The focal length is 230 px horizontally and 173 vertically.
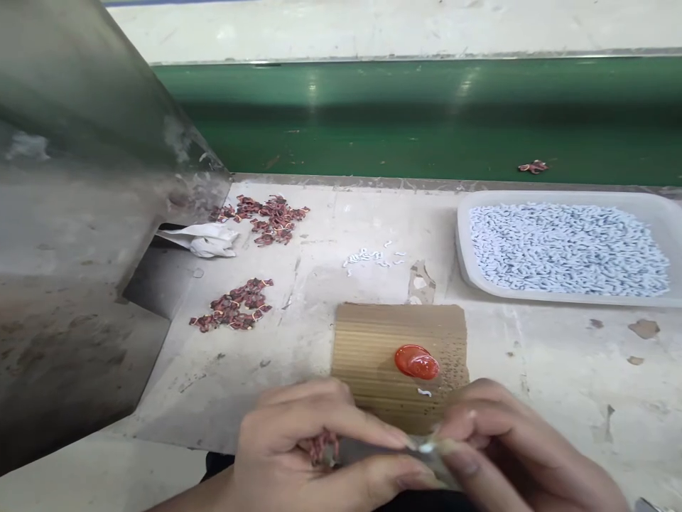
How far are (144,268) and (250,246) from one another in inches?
5.99

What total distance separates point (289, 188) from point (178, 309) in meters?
0.262

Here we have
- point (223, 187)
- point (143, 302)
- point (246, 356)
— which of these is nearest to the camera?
point (246, 356)

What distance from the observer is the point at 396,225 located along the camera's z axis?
31.0 cm

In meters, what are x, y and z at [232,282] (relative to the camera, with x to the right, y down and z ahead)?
(-0.138, 0.044, 0.275)

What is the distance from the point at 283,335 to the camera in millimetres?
249

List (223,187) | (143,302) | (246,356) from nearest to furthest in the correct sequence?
(246,356) → (143,302) → (223,187)

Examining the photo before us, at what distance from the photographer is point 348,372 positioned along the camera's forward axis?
0.755ft

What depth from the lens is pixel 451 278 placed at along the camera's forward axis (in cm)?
28.0

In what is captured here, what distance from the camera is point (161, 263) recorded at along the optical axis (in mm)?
288

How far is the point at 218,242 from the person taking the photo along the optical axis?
0.864 ft

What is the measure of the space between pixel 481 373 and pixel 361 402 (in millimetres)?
128

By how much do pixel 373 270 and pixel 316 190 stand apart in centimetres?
17.7

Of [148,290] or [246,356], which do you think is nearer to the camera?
[246,356]

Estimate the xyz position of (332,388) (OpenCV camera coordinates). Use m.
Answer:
(-0.006, 0.107, 0.135)

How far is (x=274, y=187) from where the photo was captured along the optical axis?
0.329m

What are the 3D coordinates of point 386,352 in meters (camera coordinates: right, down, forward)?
(0.048, 0.136, 0.239)

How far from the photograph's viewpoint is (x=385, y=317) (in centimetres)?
25.4

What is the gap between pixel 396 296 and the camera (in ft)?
0.881

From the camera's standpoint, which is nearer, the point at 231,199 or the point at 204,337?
the point at 204,337

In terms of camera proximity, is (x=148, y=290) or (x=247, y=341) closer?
(x=247, y=341)

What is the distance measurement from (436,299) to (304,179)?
0.284 m

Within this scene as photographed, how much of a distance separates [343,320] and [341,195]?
223 mm
